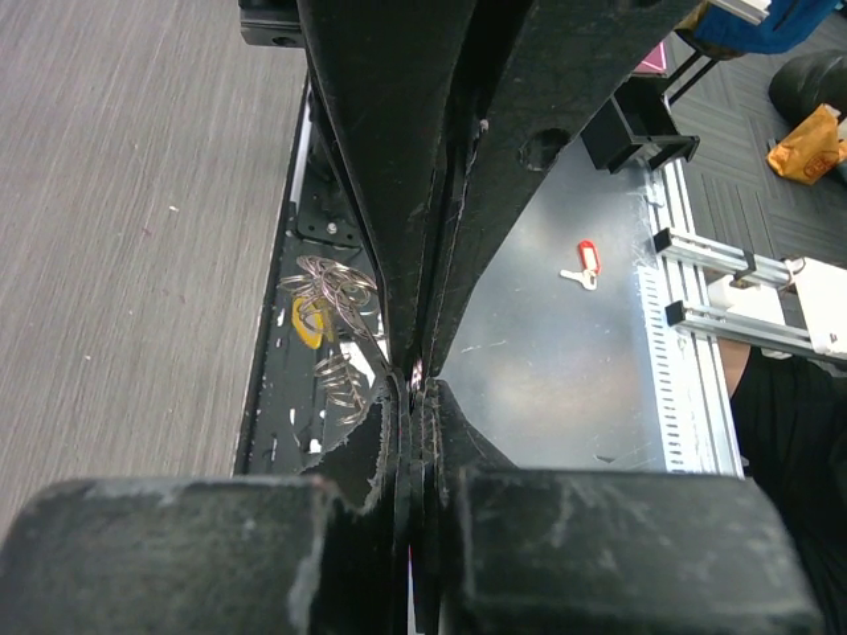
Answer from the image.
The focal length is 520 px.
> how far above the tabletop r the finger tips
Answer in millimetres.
336 millimeters
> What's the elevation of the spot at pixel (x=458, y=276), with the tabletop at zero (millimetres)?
380 millimeters
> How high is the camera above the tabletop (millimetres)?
472 millimeters
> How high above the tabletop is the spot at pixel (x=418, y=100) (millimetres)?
418 millimeters
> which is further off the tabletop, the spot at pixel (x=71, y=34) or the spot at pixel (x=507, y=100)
the spot at pixel (x=507, y=100)
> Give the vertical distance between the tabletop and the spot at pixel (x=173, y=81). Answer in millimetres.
0 millimeters
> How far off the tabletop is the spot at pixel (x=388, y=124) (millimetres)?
412 millimeters
